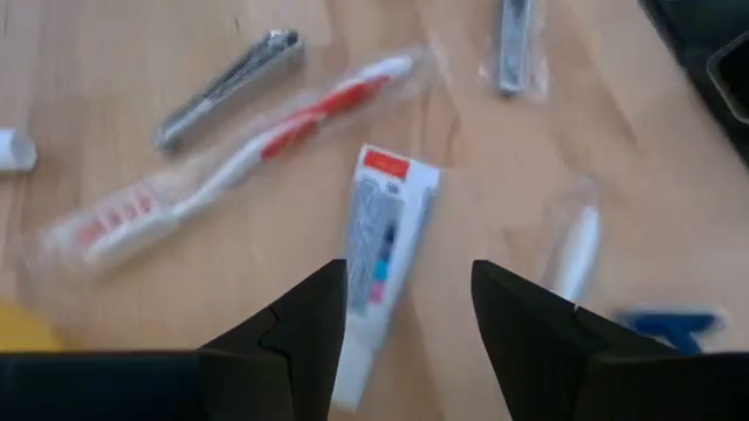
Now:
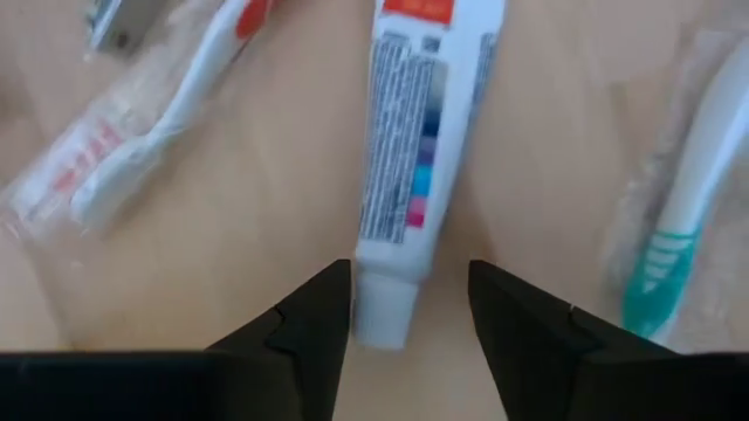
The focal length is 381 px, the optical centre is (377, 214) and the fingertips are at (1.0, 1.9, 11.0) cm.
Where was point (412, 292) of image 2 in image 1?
[369, 358]
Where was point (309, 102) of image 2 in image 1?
[300, 209]
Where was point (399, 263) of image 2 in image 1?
[363, 326]
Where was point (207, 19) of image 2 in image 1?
[242, 143]
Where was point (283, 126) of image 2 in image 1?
[278, 221]
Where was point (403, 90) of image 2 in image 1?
[372, 213]
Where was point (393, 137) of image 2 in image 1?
[364, 240]
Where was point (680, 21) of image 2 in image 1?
[543, 198]
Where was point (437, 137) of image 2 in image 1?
[393, 244]
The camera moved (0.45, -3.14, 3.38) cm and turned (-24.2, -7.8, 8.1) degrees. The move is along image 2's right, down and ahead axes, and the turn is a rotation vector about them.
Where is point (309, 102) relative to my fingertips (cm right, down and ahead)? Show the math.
Same point in image 1: (300, 209)
Lens distortion: small
Without the rotation = (300, 209) rotated by (24.2, 7.8, -8.1) degrees = (337, 47)
Parallax in y = 47 − 102 = -55 px
Pixels from centre = 47 − 214 = -167 px
Depth = (focal length × move down − pixels from centre × move ahead) / parallax = (381 × (-3.14) − (-167) × 3.38) / (-55) = (-1196.34 − (-564.46)) / (-55) = -631.88 / (-55) = 11.5 cm
Right of the camera = (x − centre x) × depth / focal length = (309 − 377) × 11.5 / 381 = -2.1 cm
Down from the camera = (y − centre y) × depth / focal length = (102 − 214) × 11.5 / 381 = -3.4 cm
From the fingertips = (right, down, depth) − fingertips = (-2.1, -3.4, 11.5) − (1.0, 1.9, 11.0) = (-3.1, -5.3, 0.5) cm
Between the fingers? no
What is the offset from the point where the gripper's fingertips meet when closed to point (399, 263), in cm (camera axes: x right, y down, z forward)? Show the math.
Same point in image 1: (363, 326)
Lens distortion: small
Without the rotation = (363, 326) rotated by (24.2, 7.8, -8.1) degrees = (419, 159)
Parallax in y = 159 − 263 = -104 px
Pixels from centre = 159 − 214 = -55 px
Depth = (focal length × move down − pixels from centre × move ahead) / parallax = (381 × (-3.14) − (-55) × 3.38) / (-104) = (-1196.34 − (-185.9)) / (-104) = -1010.44 / (-104) = 9.7 cm
Right of the camera = (x − centre x) × depth / focal length = (399 − 377) × 9.7 / 381 = 0.6 cm
Down from the camera = (y − centre y) × depth / focal length = (263 − 214) × 9.7 / 381 = 1.2 cm
From the fingertips = (right, down, depth) − fingertips = (0.6, 1.2, 9.7) − (1.0, 1.9, 11.0) = (-0.4, -0.7, -1.3) cm
Between the fingers? maybe
